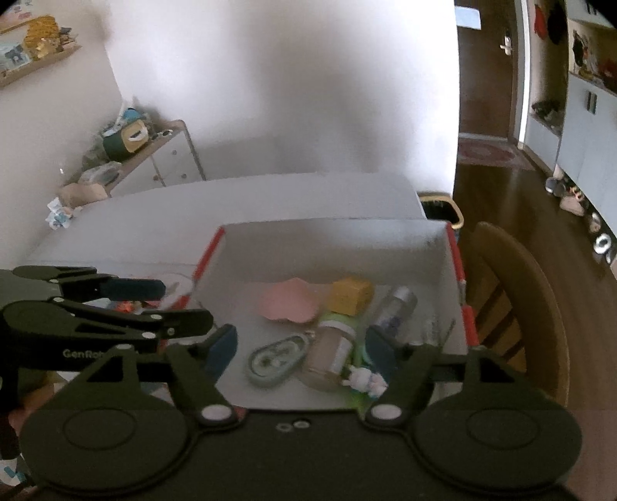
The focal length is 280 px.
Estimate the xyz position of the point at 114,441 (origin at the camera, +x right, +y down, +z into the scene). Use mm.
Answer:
(-37, 35, 39)

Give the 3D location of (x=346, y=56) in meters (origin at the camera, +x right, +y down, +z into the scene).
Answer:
(0.171, -0.790, 0.881)

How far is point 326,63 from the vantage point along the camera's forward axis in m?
0.918

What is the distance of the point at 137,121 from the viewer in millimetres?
1007

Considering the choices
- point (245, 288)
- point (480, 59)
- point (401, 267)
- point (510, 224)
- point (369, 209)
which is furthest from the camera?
point (480, 59)

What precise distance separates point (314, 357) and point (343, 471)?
0.232m

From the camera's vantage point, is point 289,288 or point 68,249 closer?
point 289,288

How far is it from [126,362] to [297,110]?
1.219m

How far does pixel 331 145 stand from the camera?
1.180 meters

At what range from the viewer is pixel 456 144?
3.391 ft

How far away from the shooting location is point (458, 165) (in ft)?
6.309

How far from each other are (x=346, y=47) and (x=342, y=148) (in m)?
0.450

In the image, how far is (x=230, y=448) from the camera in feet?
0.148

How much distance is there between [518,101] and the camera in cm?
175.0

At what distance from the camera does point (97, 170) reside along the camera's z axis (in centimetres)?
83.0

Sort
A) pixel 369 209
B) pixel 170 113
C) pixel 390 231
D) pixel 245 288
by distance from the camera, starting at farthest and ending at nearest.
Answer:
pixel 170 113 > pixel 369 209 > pixel 245 288 > pixel 390 231

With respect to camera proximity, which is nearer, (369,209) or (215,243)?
(215,243)

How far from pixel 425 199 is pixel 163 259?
3.708 ft

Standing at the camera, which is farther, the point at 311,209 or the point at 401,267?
the point at 311,209

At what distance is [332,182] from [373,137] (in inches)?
27.66

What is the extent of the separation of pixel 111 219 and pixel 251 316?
0.602m

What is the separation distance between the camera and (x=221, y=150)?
1289 millimetres

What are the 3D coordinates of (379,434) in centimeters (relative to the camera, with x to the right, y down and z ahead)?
(1.6, 3.5, 5.0)
